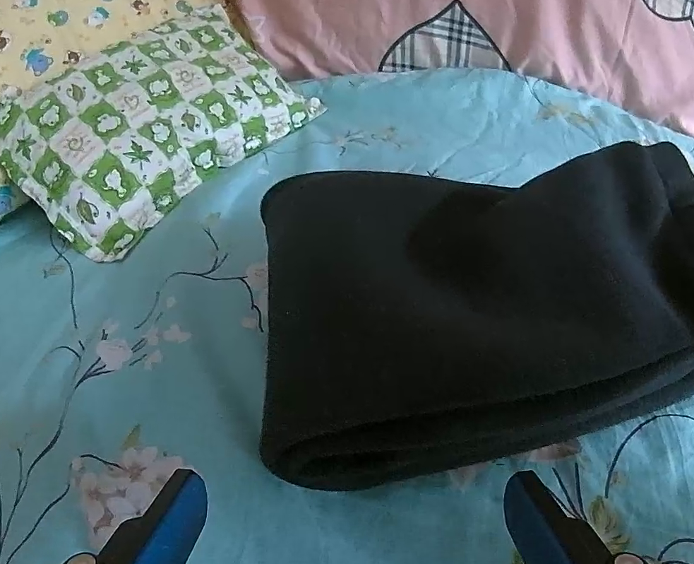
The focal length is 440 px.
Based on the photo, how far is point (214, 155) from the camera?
0.434 metres

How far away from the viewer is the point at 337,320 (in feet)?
0.483

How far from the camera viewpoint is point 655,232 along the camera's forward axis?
17.0 cm

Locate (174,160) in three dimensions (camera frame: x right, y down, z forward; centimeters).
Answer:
(-16.5, -12.2, 38.8)

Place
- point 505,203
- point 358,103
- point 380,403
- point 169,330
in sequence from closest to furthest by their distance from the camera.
point 380,403 < point 505,203 < point 169,330 < point 358,103

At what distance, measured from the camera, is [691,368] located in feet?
0.525

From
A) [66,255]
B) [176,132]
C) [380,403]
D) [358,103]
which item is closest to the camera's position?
[380,403]

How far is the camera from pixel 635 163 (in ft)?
0.606

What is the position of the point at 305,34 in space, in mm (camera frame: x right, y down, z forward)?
(-58, -353, 543)

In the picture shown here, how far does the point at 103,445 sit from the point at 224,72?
0.409 meters

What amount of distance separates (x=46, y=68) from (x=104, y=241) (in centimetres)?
23.7

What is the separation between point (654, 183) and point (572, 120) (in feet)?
1.088

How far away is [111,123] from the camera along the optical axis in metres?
0.344

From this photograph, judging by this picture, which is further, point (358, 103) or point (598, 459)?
point (358, 103)

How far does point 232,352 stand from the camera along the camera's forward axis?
219 millimetres

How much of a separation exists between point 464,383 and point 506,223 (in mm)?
77

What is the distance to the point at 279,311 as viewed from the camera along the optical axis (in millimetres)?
156

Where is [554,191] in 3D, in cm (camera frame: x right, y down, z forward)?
(9.3, -4.4, 17.9)

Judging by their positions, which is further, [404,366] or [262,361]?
[262,361]

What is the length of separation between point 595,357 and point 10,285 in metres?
0.419

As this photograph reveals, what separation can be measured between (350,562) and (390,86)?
20.69 inches

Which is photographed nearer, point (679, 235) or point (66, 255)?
point (679, 235)

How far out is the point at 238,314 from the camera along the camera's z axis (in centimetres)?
24.4
